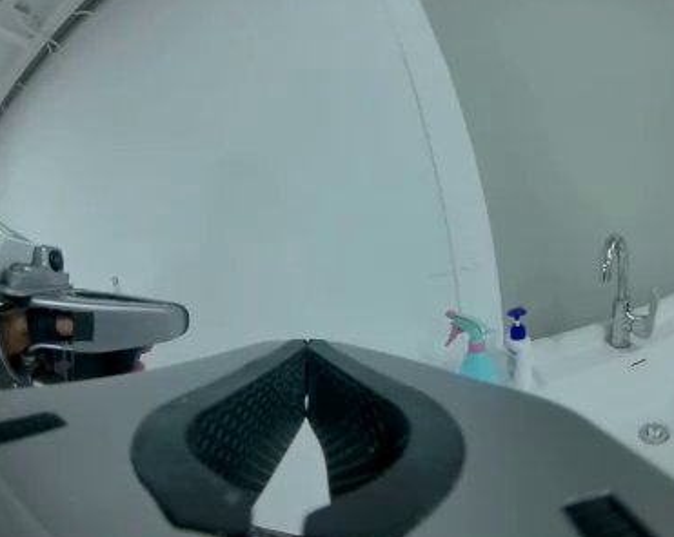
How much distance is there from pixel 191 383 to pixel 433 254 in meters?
0.590

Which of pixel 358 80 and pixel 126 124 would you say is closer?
pixel 358 80

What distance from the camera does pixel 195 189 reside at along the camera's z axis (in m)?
0.719

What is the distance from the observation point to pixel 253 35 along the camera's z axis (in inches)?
24.04

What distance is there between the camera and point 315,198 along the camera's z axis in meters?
0.642

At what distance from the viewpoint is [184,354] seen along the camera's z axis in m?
0.809

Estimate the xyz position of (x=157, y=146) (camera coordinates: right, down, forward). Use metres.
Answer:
(-0.600, -0.387, 0.738)

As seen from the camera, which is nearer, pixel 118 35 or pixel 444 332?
pixel 444 332

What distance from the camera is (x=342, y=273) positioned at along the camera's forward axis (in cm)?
65.4

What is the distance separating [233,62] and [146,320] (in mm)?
825

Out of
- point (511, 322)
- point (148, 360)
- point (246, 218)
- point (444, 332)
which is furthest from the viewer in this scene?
point (148, 360)

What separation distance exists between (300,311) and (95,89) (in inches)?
52.53

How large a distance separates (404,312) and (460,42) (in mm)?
831

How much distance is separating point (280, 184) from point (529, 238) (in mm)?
717

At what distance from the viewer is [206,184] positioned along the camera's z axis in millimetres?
709

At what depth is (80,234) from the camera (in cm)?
89.6

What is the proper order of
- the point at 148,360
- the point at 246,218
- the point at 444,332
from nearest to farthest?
the point at 444,332
the point at 246,218
the point at 148,360

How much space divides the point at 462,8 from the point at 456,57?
20.7cm

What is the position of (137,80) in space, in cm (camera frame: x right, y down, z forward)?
(-77.0, -68.8, 73.2)

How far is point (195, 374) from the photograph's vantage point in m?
0.081

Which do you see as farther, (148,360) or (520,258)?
(148,360)

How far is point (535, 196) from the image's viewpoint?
2.266 ft

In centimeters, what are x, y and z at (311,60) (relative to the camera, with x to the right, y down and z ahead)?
(-6.1, -54.4, 59.0)
